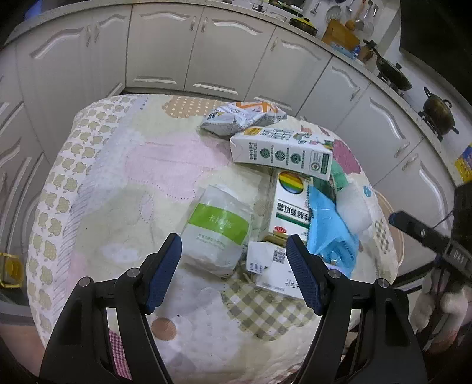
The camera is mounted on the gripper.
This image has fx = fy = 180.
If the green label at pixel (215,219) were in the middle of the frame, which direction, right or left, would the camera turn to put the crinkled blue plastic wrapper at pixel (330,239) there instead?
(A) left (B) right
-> (B) right
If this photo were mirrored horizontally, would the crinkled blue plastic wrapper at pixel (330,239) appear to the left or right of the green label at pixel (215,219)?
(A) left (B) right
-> (A) left
